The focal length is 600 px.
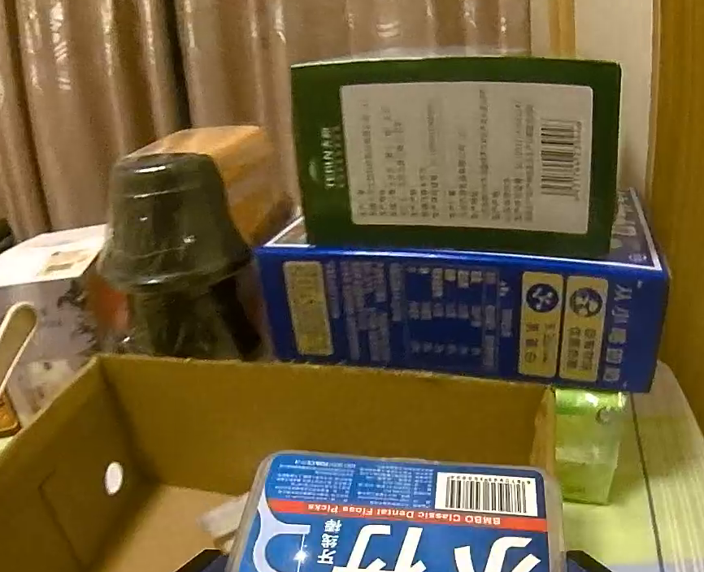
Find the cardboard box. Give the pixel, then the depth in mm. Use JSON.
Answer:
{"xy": [136, 421], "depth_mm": 452}

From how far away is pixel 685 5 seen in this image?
456 millimetres

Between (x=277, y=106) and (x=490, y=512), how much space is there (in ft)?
4.445

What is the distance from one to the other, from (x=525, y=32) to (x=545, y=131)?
0.999 m

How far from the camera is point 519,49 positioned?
1210mm

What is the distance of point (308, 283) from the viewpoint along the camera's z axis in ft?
1.399

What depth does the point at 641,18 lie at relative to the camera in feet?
1.661

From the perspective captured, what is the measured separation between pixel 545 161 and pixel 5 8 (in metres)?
1.553

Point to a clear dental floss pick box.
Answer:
(396, 551)

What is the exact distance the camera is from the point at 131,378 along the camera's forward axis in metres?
0.434

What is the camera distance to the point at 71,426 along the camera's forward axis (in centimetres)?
40.1

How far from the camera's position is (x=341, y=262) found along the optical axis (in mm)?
412

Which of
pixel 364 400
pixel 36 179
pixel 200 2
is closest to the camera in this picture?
pixel 364 400

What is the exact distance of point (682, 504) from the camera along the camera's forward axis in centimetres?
40.0

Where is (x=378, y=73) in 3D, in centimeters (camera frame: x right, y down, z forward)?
(1.4, -13.1, 35.7)

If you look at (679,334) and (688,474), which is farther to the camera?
(679,334)

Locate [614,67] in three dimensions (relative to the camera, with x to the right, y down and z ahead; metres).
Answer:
(0.144, -0.131, 0.310)

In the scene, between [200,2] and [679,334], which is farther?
[200,2]

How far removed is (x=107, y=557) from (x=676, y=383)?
0.548m
